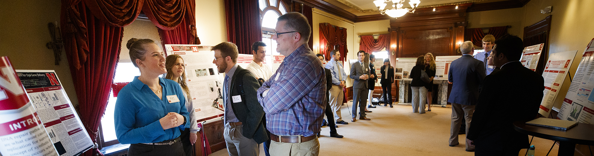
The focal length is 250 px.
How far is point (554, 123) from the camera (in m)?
1.525
